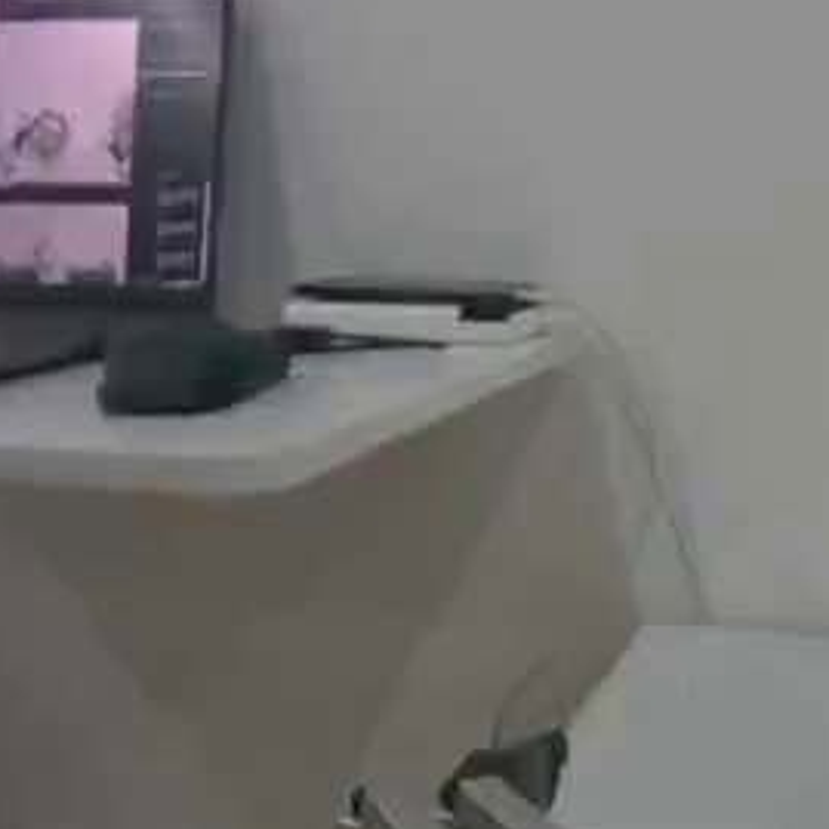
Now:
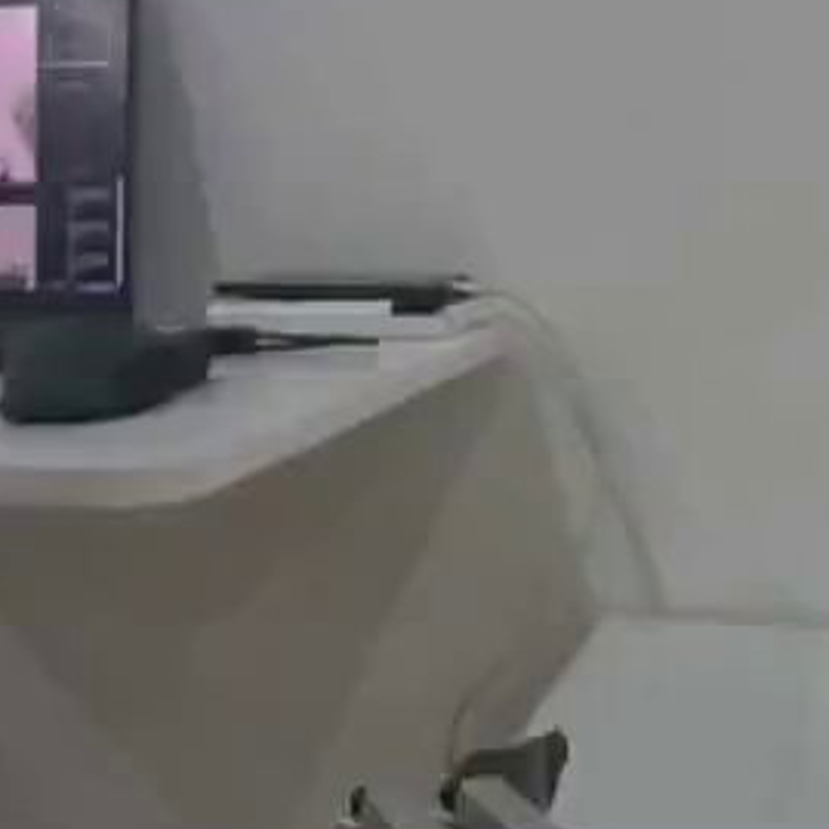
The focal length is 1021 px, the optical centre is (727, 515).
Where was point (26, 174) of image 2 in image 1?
[121, 175]
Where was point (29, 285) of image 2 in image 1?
[117, 280]
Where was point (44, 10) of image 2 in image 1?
[145, 23]
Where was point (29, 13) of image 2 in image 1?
[131, 26]
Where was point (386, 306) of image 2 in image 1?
[455, 311]
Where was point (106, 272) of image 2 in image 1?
[190, 271]
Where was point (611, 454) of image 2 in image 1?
[663, 462]
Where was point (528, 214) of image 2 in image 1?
[593, 227]
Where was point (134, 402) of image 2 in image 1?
[221, 396]
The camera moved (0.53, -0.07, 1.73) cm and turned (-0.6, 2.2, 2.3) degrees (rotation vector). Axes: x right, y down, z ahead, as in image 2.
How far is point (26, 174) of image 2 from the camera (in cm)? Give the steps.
Same point in image 1: (121, 175)
Lens distortion: too large to triangulate
Depth by eye ~ 68.4 cm
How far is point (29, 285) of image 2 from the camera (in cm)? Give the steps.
Same point in image 1: (117, 280)
Lens distortion: too large to triangulate
Depth by eye ~ 68.2 cm
